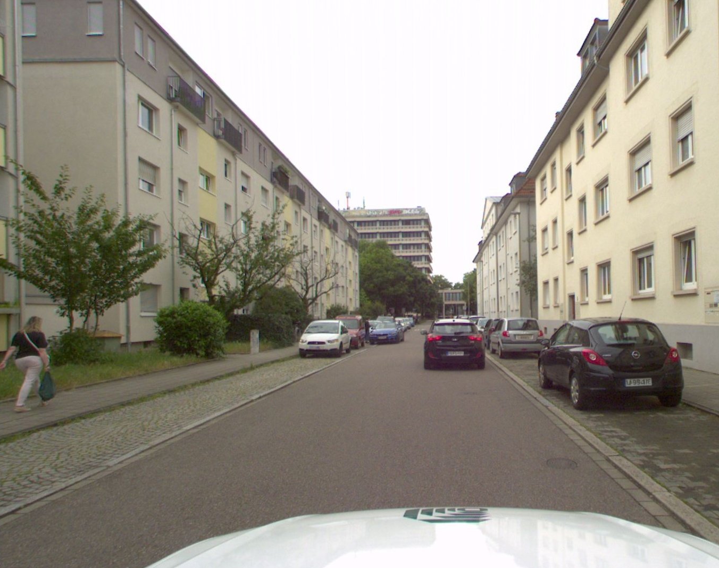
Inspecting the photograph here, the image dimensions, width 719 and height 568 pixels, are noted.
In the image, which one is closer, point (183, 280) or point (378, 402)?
point (378, 402)

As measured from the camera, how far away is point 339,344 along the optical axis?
21205mm

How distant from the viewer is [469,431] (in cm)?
679

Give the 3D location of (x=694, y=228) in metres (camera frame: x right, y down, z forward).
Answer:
(7.91, -1.31, 11.17)

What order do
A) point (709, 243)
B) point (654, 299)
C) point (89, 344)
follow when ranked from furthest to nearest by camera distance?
1. point (89, 344)
2. point (654, 299)
3. point (709, 243)

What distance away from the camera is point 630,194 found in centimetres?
1522

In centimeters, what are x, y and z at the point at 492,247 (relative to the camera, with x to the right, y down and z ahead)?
(1504, -395, 5614)

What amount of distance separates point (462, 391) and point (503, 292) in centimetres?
4015

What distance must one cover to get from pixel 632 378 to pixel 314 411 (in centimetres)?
520

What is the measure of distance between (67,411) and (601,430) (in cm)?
875

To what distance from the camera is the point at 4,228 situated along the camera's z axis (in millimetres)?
14720

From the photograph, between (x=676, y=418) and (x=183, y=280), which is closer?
(x=676, y=418)

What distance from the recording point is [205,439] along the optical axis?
24.0ft

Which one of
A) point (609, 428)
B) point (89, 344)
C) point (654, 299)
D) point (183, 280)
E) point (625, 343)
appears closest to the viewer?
point (609, 428)

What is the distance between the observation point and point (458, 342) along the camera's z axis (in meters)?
13.9

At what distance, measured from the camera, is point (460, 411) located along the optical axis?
26.5ft

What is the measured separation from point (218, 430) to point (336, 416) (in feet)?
5.66

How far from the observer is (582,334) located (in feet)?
26.2

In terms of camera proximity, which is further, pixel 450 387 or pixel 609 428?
pixel 450 387

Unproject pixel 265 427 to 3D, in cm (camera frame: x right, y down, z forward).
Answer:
(-131, 209, 778)

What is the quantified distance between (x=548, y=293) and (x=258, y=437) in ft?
82.8

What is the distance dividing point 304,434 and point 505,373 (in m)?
7.89

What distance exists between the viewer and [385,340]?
3133cm
